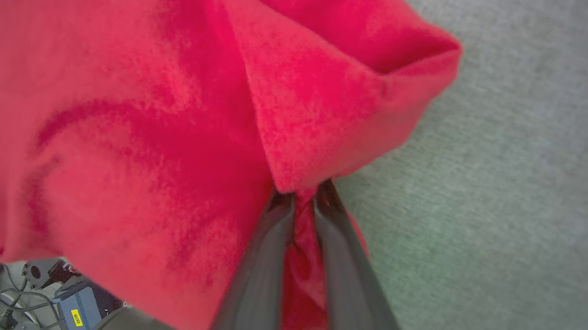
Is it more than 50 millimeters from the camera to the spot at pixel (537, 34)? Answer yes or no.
Yes
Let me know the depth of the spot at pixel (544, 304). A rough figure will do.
83 millimeters
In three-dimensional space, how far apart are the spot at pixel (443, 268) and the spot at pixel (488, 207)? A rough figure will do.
27 millimeters
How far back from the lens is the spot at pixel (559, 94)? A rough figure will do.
65 millimeters
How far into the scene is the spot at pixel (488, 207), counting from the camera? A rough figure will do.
77 millimeters
